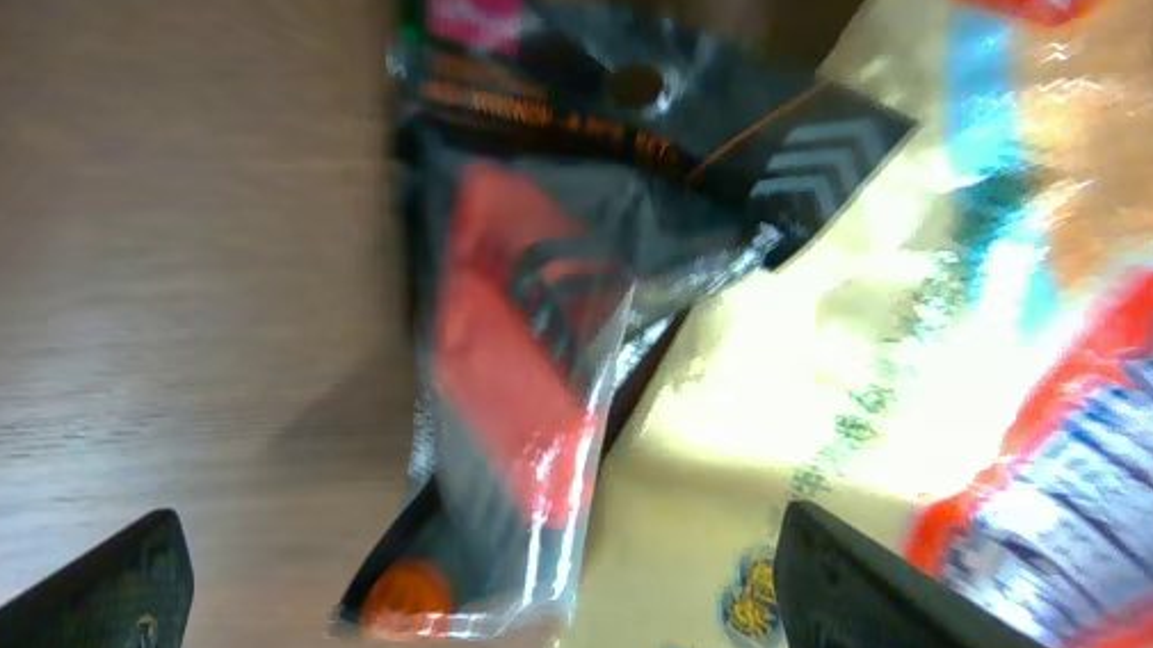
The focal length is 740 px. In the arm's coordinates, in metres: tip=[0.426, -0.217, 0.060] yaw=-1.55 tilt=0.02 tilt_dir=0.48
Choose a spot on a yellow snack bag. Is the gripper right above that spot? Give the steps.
Yellow snack bag: at (898, 398)
Going straight down, the gripper lands at: (485, 395)
Gap right in the picture ~ 0.073 m
Gap up in the picture ~ -0.002 m
Picture right, in the arm's axes = (cos(yaw), sin(yaw)) = (cos(-1.55), sin(-1.55)) = (0.021, -1.000)
Picture up, in the arm's axes = (-sin(yaw), cos(yaw)) = (1.000, 0.021)
Move = gap right * picture right + gap up * picture up = 0.073 * (0.021, -1.000) + (-0.002) * (1.000, 0.021) = (0.000, -0.073) m
Goal = tip + move = (0.426, -0.217) + (0.000, -0.073) = (0.426, -0.290) m
Length of the move = sqrt(0.000**2 + (-0.073)**2) = 0.073 m
Lined up (within 0.02 m)? 0.073 >= 0.02, so no
